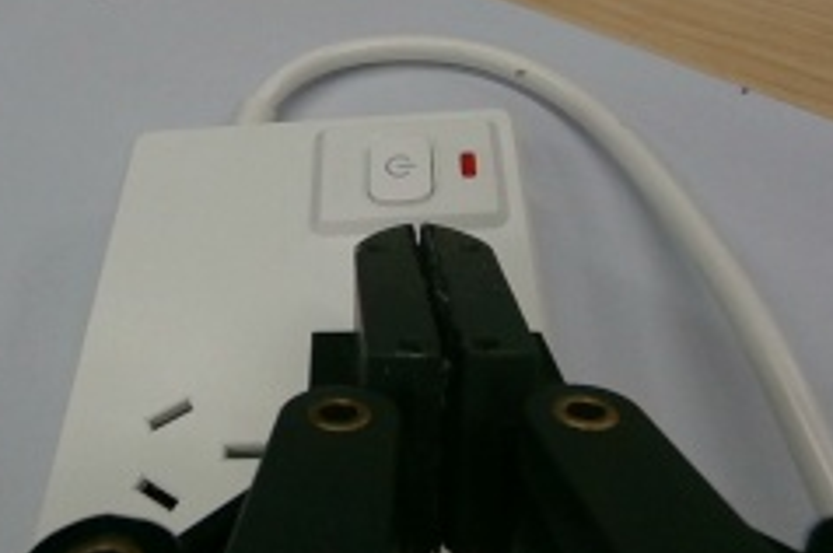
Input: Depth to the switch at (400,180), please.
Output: 15.3 cm
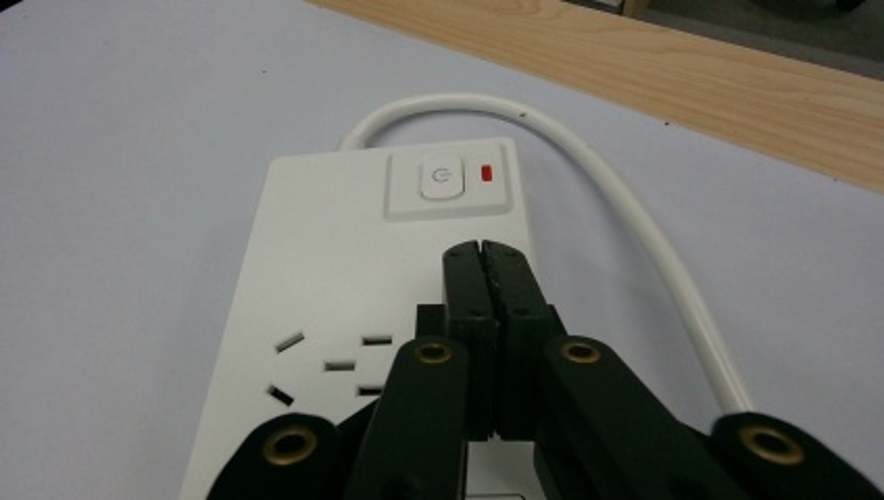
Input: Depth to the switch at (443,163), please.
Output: 14.2 cm
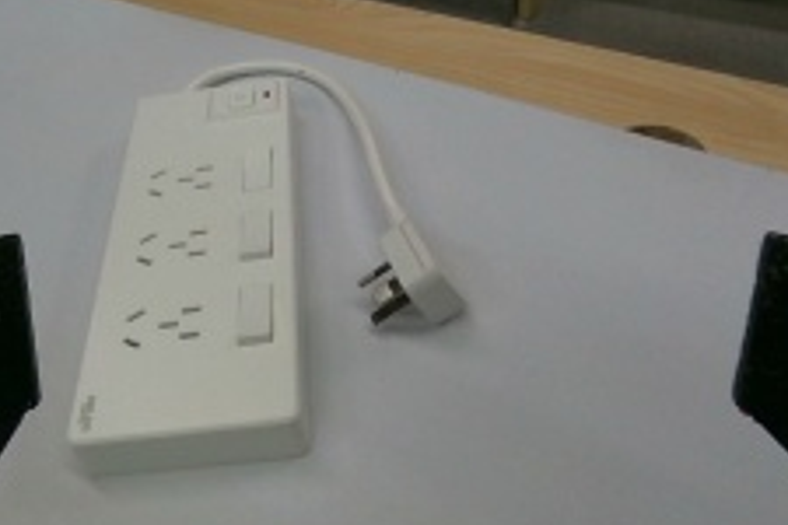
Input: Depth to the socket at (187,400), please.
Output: 27.7 cm
